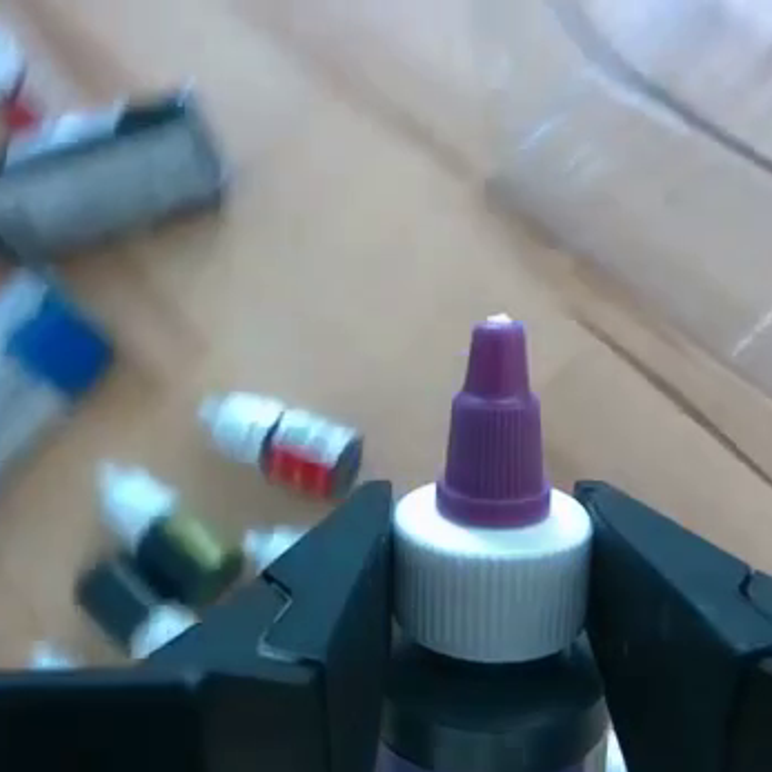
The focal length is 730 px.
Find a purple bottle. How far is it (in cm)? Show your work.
Location: (492, 481)
Endpoints: (394, 558), (588, 558)
Apparent span = 588 - 394 = 194 px
True span ≈ 2.3 cm
Distance from the camera = focal length · true span / apparent span = 730 · 2.3 / 194 = 8.7 cm
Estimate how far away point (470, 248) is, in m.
0.240
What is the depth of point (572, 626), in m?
0.088
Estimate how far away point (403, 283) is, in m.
0.237
